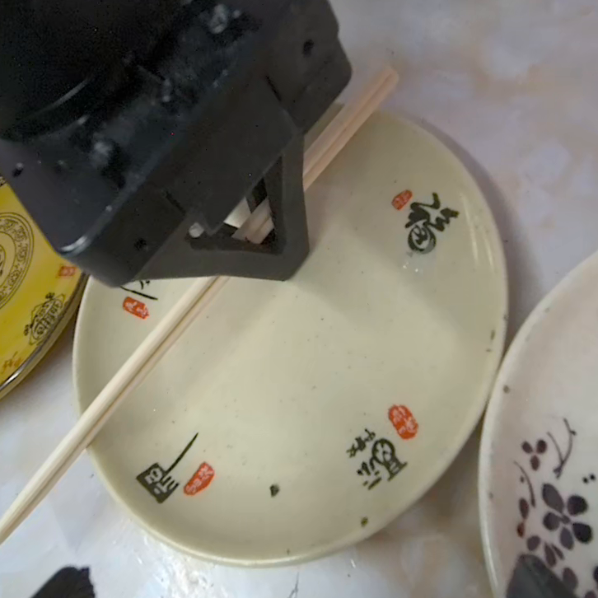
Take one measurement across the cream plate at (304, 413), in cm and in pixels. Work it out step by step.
True size ≈ 13.2 cm
Edge pixels: (184, 550), (486, 203)
Size in pixels = sqrt((486 - 184)^2 + (550 - 203)^2) = 460 px
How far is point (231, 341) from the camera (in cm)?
20.1
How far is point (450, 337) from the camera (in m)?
0.170
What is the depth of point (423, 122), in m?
0.216
